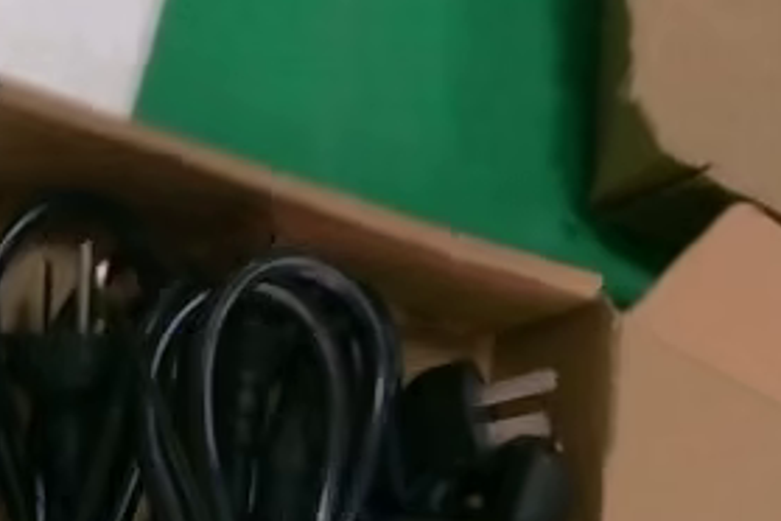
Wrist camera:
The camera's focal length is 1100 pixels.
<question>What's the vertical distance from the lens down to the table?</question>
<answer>29.5 cm</answer>
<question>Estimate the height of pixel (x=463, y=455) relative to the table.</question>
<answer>3.6 cm</answer>
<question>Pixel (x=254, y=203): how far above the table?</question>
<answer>4.8 cm</answer>
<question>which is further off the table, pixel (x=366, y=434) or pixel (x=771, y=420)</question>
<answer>Pixel (x=366, y=434)</answer>
